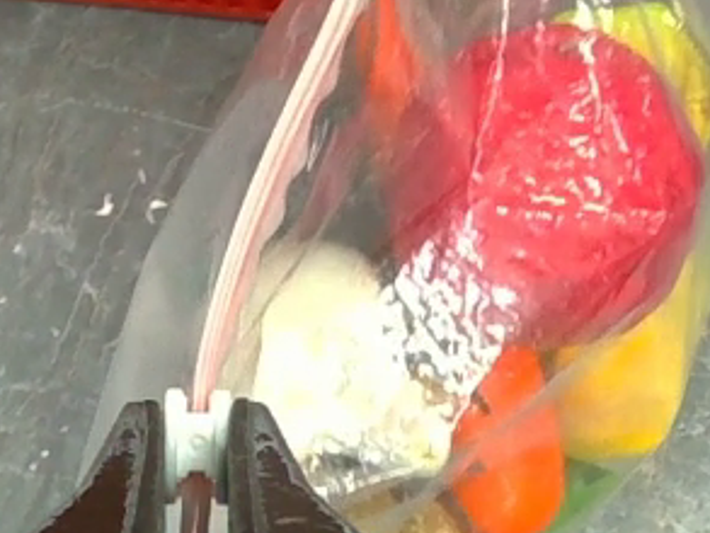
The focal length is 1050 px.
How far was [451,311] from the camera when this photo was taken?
0.215 meters

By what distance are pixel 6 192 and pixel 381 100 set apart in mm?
337

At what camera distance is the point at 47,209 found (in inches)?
19.16

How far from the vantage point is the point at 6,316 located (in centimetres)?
46.8

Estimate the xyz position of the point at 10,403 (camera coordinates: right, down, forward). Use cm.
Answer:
(-15.5, 6.2, 45.3)

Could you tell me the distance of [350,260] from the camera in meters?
0.208

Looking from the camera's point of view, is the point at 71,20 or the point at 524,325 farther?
the point at 71,20

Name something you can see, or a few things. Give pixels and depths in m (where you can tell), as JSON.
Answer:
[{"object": "red round fruit", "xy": [539, 173], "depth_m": 0.227}, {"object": "orange carrot", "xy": [512, 466]}]

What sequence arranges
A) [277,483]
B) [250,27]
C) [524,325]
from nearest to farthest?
1. [277,483]
2. [524,325]
3. [250,27]

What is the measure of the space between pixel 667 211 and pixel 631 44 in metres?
0.037

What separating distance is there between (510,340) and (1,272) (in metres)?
0.322

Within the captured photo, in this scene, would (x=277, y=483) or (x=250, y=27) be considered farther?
(x=250, y=27)

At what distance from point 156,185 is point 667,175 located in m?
0.295

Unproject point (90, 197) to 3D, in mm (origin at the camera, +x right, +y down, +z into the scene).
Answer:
(-127, -33, 486)

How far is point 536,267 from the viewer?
0.741 ft

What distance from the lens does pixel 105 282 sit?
470 mm

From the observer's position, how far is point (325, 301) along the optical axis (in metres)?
0.204

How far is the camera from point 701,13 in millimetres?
256
